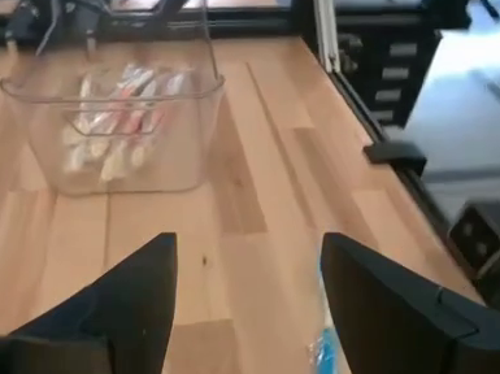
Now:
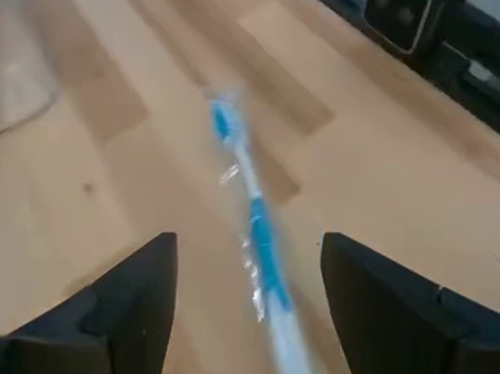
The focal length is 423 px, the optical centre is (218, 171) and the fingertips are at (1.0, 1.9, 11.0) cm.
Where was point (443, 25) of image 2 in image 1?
out of view
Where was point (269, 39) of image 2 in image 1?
[370, 215]
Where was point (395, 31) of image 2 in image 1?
[470, 255]
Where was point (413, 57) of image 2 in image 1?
[480, 282]
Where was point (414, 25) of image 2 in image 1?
[486, 257]
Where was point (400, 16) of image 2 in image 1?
[477, 247]
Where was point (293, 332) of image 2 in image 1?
out of view
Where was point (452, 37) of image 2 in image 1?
out of view
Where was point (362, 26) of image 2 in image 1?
[444, 238]
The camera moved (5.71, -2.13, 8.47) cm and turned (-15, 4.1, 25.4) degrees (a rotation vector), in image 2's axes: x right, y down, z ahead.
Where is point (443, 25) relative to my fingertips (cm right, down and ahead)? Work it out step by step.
Match in image 1: out of view, so can't triangulate
Estimated depth ≈ 22.2 cm
Right of the camera ≈ 12.0 cm
Down from the camera ≈ -7.8 cm
Offset = (right, down, depth) - fingertips = (12.0, -7.8, 22.2) - (1.0, 1.9, 11.0) = (11.0, -9.7, 11.2) cm
Is that point where the fingertips would close? no
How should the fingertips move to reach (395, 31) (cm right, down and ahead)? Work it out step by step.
Match in image 1: (470, 255)
Lens distortion: small, but the shift is too small to rely on once the turn is undone
Estimated depth ≈ 23.9 cm
Right of the camera = (x - centre x) * depth / focal length = (395 - 218) * 23.9 / 423 = 10.0 cm
Down from the camera = (y - centre y) * depth / focal length = (31 - 171) * 23.9 / 423 = -7.9 cm
Offset = (right, down, depth) - fingertips = (10.0, -7.9, 23.9) - (1.0, 1.9, 11.0) = (9.0, -9.8, 12.9) cm
Is that point where the fingertips would close? no
